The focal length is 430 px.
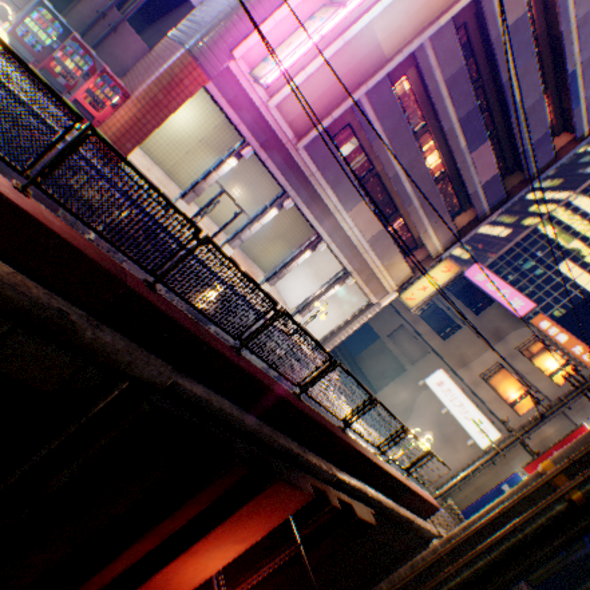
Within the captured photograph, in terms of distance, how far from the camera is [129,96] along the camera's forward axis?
48.9ft

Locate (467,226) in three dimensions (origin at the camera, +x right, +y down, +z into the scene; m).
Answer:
(9.43, -3.68, 23.37)

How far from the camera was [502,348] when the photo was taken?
29.0 m

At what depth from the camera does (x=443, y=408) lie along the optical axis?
93.2 feet

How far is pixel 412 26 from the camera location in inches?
645

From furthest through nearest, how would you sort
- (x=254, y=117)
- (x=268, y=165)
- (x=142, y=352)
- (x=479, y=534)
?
(x=268, y=165) → (x=254, y=117) → (x=479, y=534) → (x=142, y=352)

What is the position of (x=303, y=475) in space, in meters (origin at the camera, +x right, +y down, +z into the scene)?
(0.20, 4.36, 10.21)

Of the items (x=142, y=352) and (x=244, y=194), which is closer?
(x=142, y=352)

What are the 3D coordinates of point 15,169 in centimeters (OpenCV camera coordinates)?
(-370, -166, 574)

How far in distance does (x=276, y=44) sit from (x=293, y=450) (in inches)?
526

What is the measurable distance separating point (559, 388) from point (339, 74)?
2210 centimetres

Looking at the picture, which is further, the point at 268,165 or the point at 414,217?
the point at 414,217

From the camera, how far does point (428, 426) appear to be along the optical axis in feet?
94.2

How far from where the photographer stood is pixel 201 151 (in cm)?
2347

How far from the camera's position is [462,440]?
26994 millimetres

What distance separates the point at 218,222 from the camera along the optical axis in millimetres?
26079

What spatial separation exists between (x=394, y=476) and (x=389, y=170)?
12.8m

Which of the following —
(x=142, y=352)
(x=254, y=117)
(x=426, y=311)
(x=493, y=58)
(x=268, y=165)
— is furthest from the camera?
(x=426, y=311)

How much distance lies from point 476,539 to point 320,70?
1733 centimetres

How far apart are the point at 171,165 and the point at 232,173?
335 cm

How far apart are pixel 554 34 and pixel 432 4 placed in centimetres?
755

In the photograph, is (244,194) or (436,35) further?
(244,194)

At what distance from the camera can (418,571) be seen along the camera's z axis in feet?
46.1
